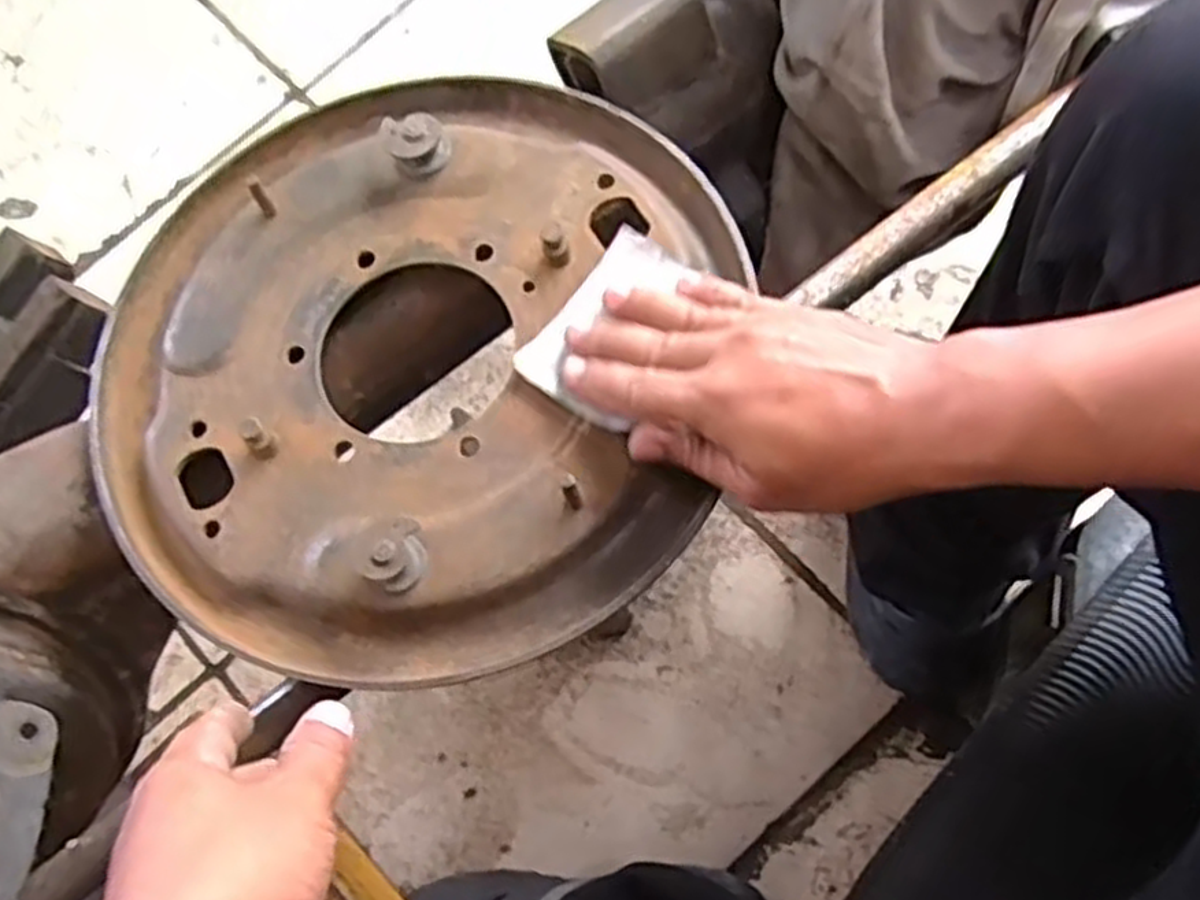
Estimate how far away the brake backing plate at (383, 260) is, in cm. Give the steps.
Edges: (125, 282), (749, 282)
True span ≈ 28.3 cm
Span in the image = 749 - 125 = 624 px
Focal length ≈ 950 px
Depth = focal length · true span / span in the image = 950 · 28.3 / 624 = 43.1 cm
